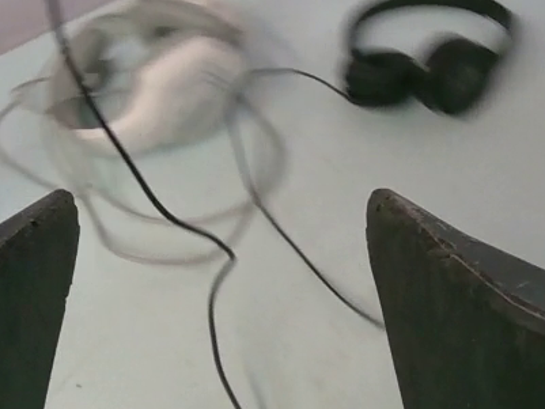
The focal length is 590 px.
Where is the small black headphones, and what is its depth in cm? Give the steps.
Location: (388, 79)
Edges: (346, 42), (503, 56)
Size in pixels = sqrt((503 - 346)**2 + (56 - 42)**2) = 158 px
Actual size ~ 15.0 cm
Depth = focal length * actual size / size in pixels = 590 * 15.0 / 158 = 56.0 cm
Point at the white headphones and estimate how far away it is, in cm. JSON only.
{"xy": [186, 27], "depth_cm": 54.9}
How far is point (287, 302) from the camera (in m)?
0.443
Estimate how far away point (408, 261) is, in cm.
11.5
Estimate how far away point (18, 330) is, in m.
0.107
